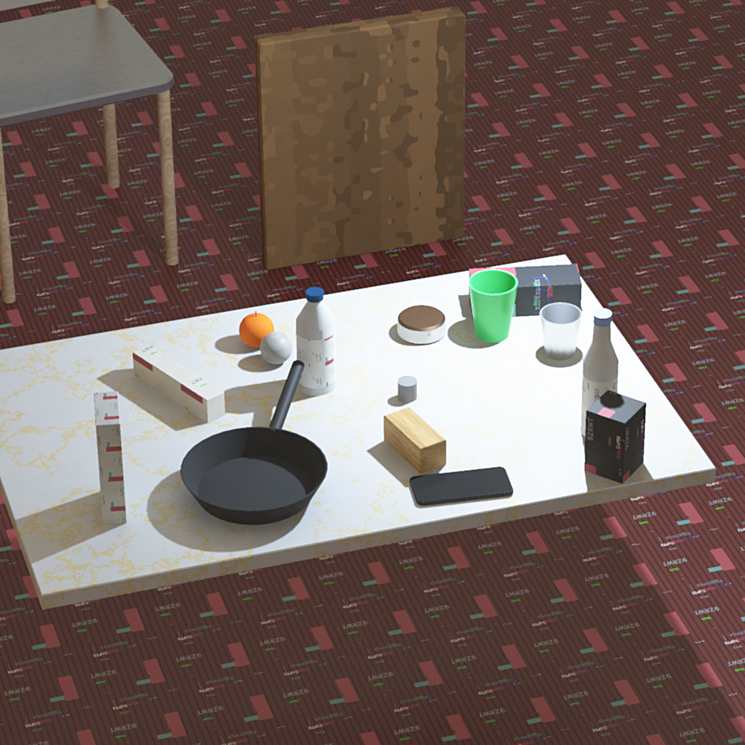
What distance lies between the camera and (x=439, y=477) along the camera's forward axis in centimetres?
496.7

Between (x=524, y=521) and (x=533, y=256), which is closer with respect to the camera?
(x=524, y=521)

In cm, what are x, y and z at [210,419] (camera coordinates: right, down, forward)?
(-27.3, 8.0, 512.3)

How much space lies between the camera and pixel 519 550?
5.826 metres

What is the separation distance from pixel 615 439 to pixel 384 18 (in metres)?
1.833

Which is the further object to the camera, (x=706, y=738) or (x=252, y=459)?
(x=706, y=738)

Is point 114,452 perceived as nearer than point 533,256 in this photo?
Yes

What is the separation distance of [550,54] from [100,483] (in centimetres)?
302.9

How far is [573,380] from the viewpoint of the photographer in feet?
17.134

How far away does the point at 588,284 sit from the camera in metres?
6.644

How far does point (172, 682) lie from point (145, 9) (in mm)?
2752

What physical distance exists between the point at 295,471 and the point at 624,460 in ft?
1.773

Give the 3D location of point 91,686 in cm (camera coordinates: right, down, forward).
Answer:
(-50.9, 56.8, 549.2)

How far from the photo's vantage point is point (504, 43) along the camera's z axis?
7618 millimetres

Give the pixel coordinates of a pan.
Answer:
(256, 468)

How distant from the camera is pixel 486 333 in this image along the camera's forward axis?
5314 millimetres

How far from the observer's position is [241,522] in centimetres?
487.2

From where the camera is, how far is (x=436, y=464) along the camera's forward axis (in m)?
5.001
